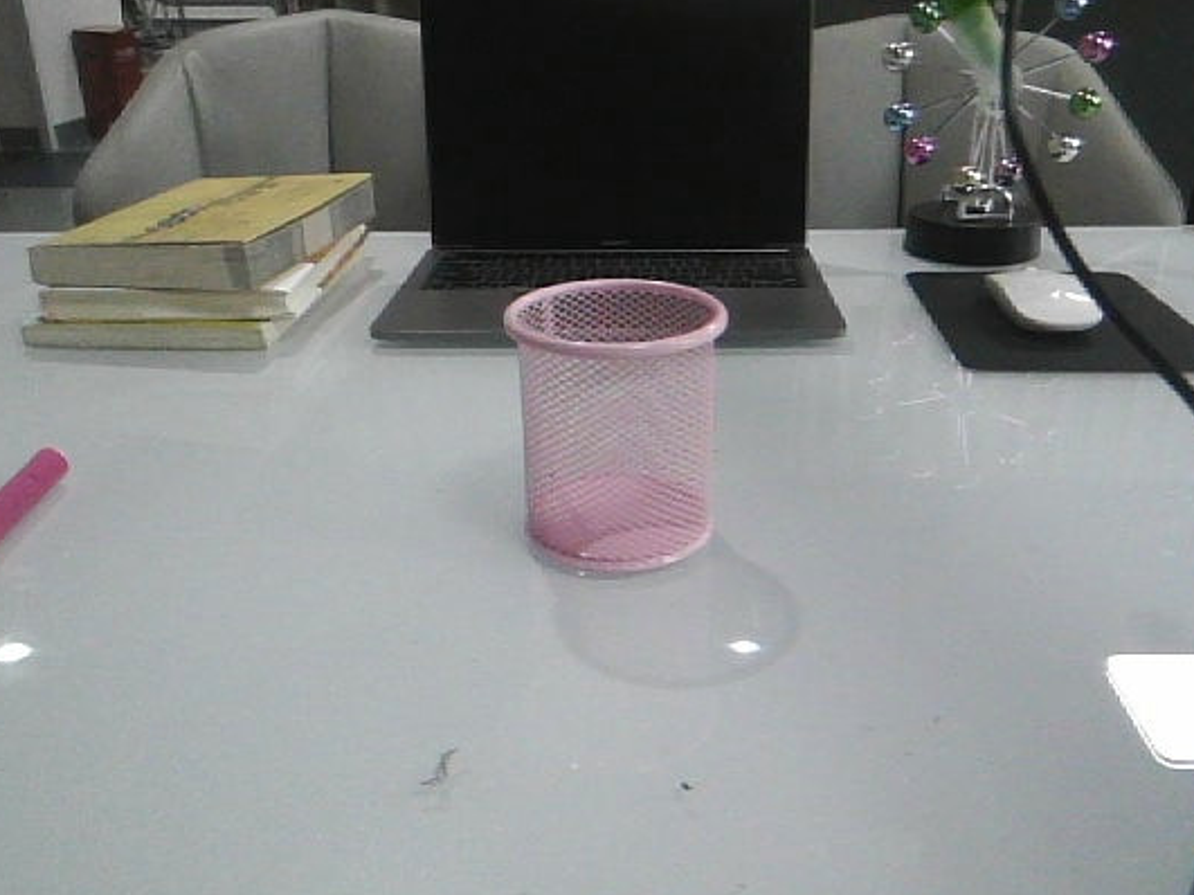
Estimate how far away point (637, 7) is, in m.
0.852
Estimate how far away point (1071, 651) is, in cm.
39.9
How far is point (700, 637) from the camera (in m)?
0.409
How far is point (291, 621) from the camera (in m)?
0.421
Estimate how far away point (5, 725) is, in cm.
36.5
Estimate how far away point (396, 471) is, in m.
0.539
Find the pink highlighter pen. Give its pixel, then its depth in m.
(48, 468), 0.508 m
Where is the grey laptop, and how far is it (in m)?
(630, 124), 0.865 m
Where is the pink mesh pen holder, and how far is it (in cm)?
(619, 369), 41.5 cm
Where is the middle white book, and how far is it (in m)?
(275, 300), 0.697 m
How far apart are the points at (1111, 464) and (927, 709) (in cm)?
22.7
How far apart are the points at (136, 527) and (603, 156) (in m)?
0.503
